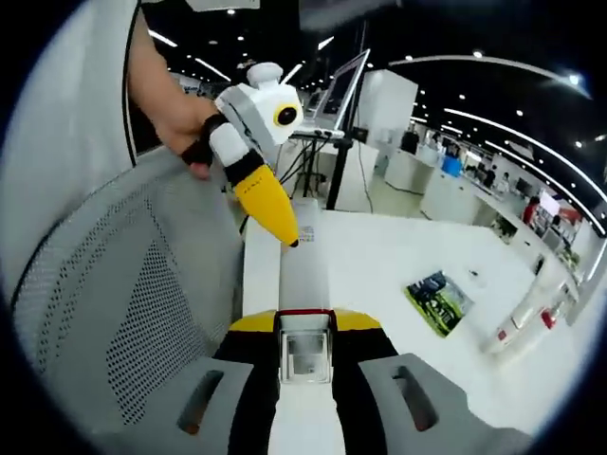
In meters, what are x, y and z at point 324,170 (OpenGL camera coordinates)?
(0.216, 0.581, -2.124)

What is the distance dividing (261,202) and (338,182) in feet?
2.08

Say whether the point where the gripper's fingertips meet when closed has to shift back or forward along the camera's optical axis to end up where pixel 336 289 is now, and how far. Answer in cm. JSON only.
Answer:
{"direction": "forward", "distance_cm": 15.7}

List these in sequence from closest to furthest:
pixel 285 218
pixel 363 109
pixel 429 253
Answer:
pixel 285 218, pixel 429 253, pixel 363 109

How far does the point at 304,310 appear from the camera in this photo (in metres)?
0.10

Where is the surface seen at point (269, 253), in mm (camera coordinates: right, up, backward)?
(-58, -50, -327)

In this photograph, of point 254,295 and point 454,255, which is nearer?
point 254,295

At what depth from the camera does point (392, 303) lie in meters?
0.27

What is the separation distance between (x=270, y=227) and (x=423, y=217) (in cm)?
303.3

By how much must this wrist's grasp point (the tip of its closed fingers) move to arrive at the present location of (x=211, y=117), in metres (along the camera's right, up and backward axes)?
(-0.091, 0.147, -0.014)

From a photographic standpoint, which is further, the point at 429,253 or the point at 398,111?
the point at 398,111

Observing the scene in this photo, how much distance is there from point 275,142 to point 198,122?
0.08m

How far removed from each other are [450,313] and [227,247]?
15.35 inches

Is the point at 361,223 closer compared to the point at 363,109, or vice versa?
the point at 361,223

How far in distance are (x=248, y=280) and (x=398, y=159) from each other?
3.78m

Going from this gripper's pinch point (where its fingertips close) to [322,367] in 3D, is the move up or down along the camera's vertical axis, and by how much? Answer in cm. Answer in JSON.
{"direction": "down", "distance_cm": 1.8}

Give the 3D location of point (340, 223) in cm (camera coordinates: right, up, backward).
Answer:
(8.3, 0.1, -45.9)

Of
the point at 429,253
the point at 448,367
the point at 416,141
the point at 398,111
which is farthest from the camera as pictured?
the point at 398,111

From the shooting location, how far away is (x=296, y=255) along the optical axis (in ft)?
0.39

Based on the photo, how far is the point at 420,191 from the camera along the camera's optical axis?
346.6 centimetres

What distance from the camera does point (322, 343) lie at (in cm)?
9.0

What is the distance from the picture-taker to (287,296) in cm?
10.2

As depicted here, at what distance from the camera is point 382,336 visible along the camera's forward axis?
72mm

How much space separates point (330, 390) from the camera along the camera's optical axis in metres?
0.15

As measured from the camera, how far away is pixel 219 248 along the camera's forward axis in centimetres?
25.5

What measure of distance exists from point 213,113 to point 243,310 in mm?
223

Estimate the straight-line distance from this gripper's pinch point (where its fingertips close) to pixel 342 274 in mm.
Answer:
197
